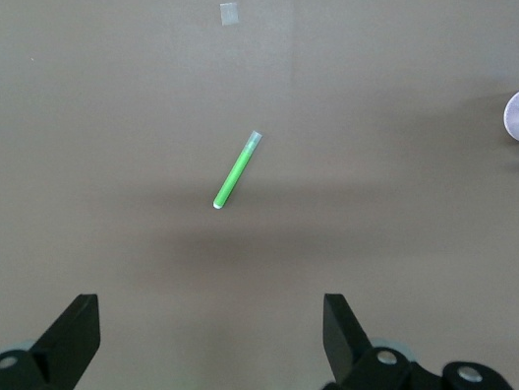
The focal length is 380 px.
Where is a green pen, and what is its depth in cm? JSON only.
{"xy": [240, 163], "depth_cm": 58.0}
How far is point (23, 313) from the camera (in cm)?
64.2
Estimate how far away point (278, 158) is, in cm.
58.3
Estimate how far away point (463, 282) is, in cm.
61.0
